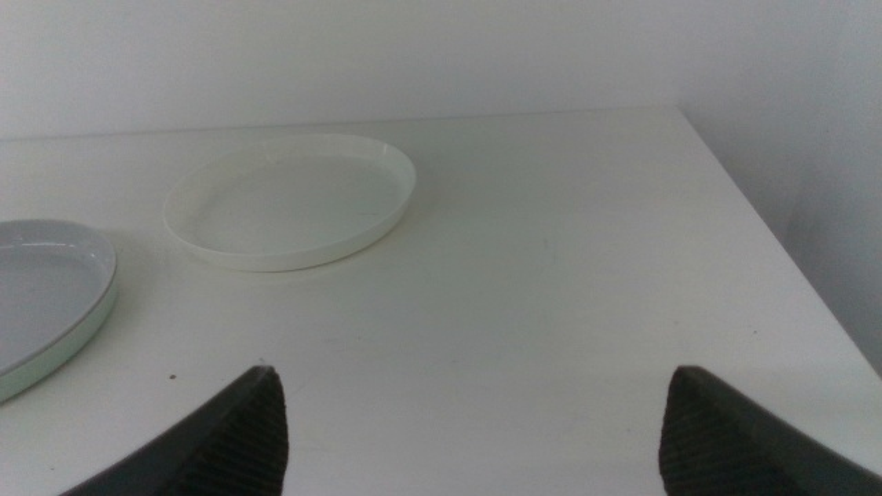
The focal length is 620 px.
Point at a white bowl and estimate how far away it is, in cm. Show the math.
Pixel: (285, 205)
Endpoints: (169, 230), (416, 175)
Span in the image = sqrt((416 - 169)**2 + (230 - 175)**2) = 253 px
Actual span ~ 18.3 cm
Depth = focal length * actual span / span in the image = 620 * 18.3 / 253 = 44.8 cm
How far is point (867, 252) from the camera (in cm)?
51.4
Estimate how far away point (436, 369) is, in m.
0.333
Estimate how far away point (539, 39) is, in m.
0.576
